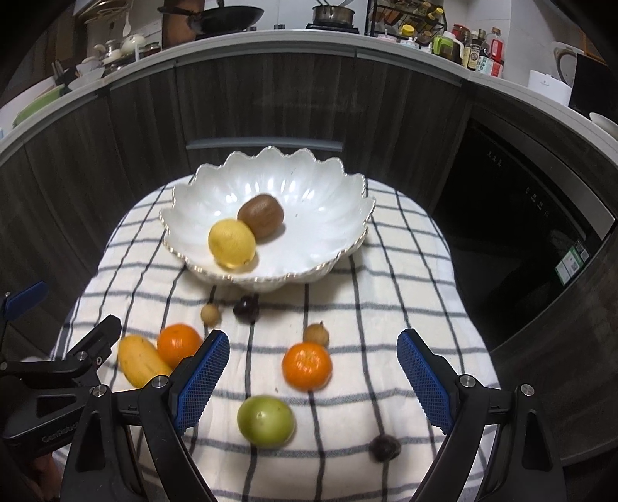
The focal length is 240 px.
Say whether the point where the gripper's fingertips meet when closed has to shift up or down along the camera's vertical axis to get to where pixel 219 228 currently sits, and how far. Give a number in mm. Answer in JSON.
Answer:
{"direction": "up", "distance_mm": 80}

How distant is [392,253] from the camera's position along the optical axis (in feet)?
1.098

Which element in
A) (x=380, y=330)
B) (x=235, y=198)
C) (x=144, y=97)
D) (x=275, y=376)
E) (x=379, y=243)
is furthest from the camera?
(x=144, y=97)

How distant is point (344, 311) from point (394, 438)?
15.2 cm

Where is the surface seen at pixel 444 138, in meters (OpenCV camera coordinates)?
(0.464, -0.449, 0.658)

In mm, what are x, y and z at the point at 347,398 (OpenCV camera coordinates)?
(34, 128, 203)

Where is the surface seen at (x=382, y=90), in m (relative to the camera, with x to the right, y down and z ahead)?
(0.216, -0.545, 0.572)

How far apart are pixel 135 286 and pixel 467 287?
80.9 centimetres

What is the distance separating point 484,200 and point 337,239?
526 millimetres

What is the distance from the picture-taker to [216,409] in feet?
0.601

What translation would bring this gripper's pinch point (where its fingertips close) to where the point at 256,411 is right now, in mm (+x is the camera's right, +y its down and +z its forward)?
(-44, 75, 25)

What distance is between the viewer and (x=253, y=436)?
0.475 feet

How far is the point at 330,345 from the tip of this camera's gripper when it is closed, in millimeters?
123

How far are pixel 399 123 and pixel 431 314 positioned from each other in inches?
26.36

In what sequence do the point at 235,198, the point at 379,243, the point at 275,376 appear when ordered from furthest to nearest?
the point at 235,198, the point at 379,243, the point at 275,376

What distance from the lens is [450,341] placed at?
24.5 centimetres

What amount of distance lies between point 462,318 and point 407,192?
0.713 metres

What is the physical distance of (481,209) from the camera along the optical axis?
21.86 inches

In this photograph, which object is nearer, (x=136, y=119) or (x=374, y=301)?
(x=374, y=301)

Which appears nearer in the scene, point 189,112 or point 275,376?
point 275,376

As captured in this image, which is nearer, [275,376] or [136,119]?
[275,376]

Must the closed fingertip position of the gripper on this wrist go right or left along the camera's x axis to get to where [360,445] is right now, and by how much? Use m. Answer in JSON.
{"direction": "right", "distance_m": 0.043}

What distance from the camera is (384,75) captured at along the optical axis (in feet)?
1.736

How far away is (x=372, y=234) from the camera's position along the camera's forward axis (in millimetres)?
358

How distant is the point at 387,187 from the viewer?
45.7cm

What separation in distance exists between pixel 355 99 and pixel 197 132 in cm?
56.4

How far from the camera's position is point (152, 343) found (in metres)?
0.217
